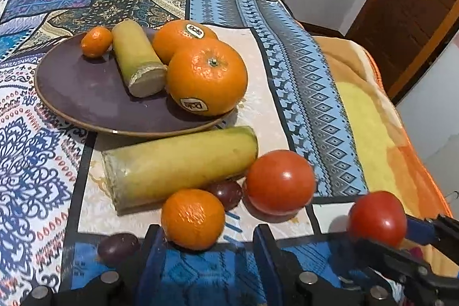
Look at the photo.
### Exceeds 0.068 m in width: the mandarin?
nope

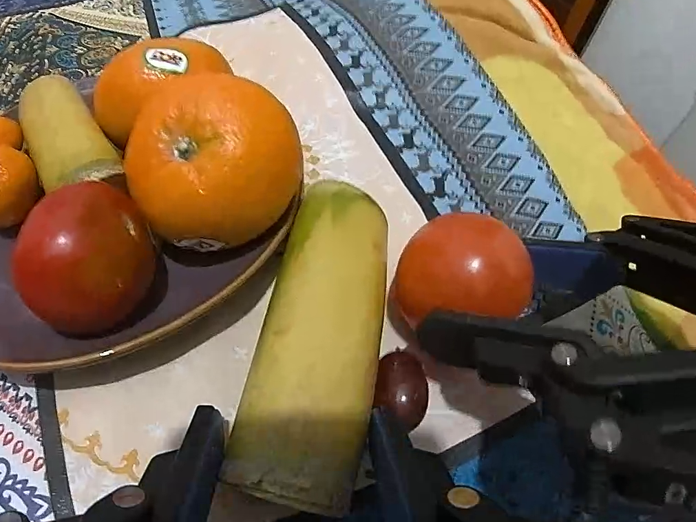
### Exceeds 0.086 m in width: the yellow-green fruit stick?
nope

